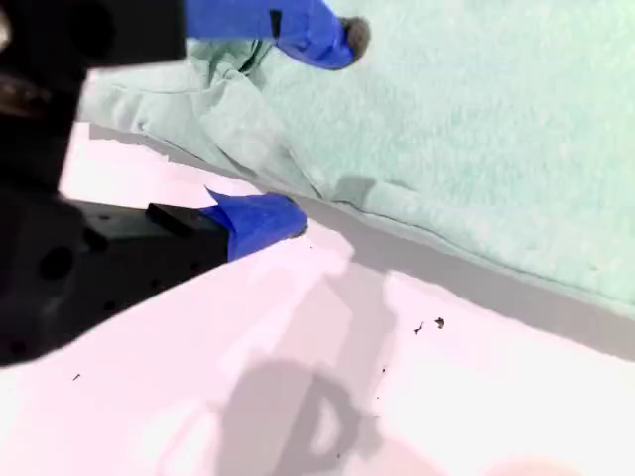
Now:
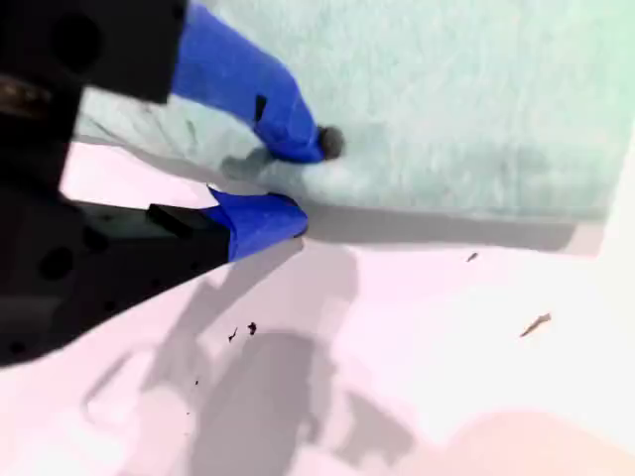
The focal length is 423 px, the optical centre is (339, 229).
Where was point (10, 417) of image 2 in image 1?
[173, 408]
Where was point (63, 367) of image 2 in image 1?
[224, 361]
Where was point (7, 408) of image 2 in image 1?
[169, 398]
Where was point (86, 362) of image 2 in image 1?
[249, 357]
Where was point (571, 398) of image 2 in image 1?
out of view
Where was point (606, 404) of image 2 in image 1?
out of view
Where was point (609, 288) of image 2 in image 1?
out of view
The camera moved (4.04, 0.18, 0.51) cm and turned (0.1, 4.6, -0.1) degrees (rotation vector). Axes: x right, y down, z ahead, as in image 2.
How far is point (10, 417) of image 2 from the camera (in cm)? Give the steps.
In image 1: (173, 408)
Lens distortion: too large to triangulate
Depth by eye ≈ 15.7 cm
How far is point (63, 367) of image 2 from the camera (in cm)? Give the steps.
In image 1: (224, 361)
Lens distortion: too large to triangulate
Depth by eye ≈ 15.4 cm
